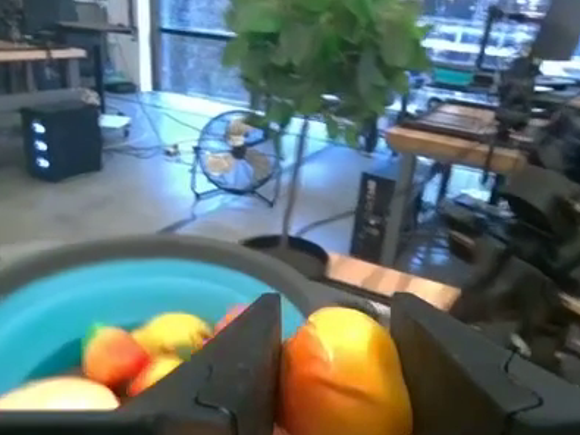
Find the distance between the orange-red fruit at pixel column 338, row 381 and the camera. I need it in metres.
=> 0.08
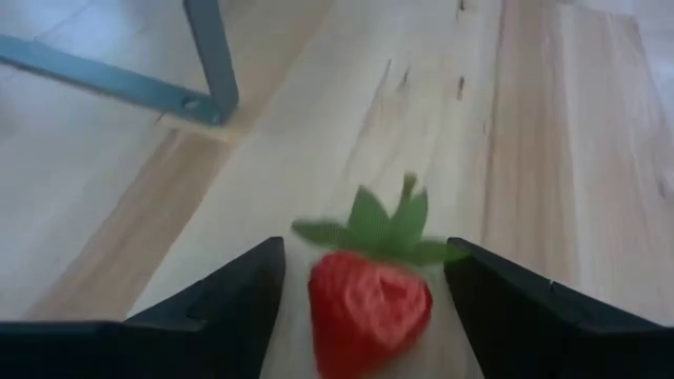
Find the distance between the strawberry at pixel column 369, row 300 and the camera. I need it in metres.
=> 0.08
